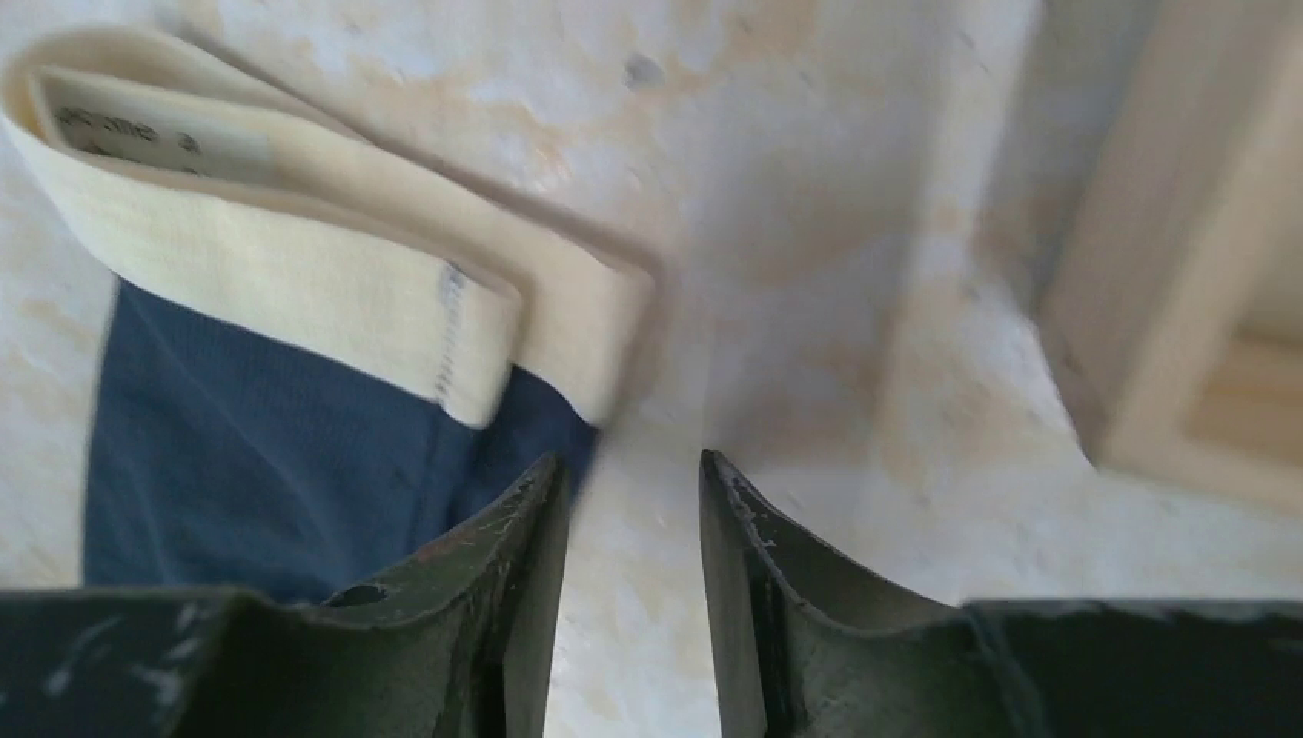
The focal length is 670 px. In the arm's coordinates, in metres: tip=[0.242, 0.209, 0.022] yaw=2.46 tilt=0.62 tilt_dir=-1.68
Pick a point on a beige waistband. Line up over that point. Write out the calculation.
Beige waistband: at (232, 200)
Where the gripper would land: (649, 448)
Error right in the picture ≈ -0.082 m
Error up in the picture ≈ 0.056 m
Picture right, in the arm's axes = (cos(yaw), sin(yaw)) = (cos(2.46), sin(2.46)) = (-0.777, 0.630)
Picture up, in the arm's axes = (-sin(yaw), cos(yaw)) = (-0.630, -0.777)
Move = error right × picture right + error up × picture up = -0.082 × (-0.777, 0.630) + 0.056 × (-0.630, -0.777) = (0.028, -0.095) m
Goal = tip + move = (0.242, 0.209) + (0.028, -0.095) = (0.270, 0.114) m
Distance to move = √(0.028² + (-0.095)²) = 0.099 m
Lined up before moving (within 0.02 m)? 0.099 ≥ 0.02, so no
